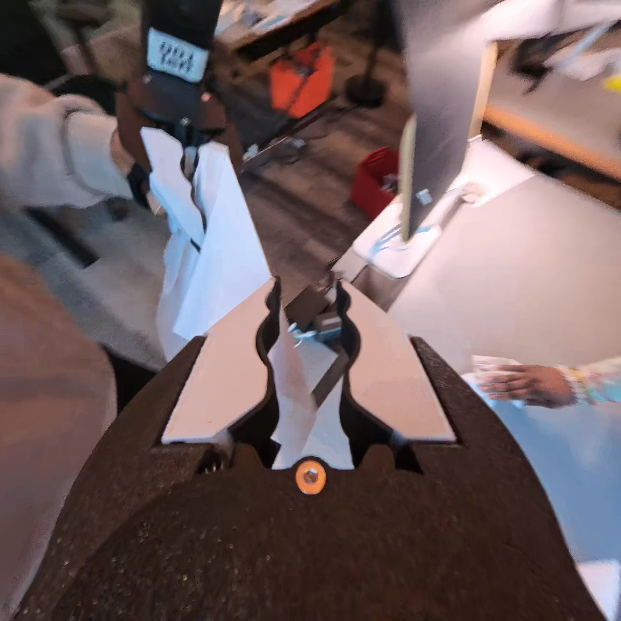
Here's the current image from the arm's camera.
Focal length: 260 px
Depth to the point at <114, 84>, please.
It's roughly 1.382 metres from the lens.
Can you tell if the point at <500, 166> is more than 2 metres away from the camera?
No.
i need the depth for the point at <363, 332>
Around 0.097 metres.
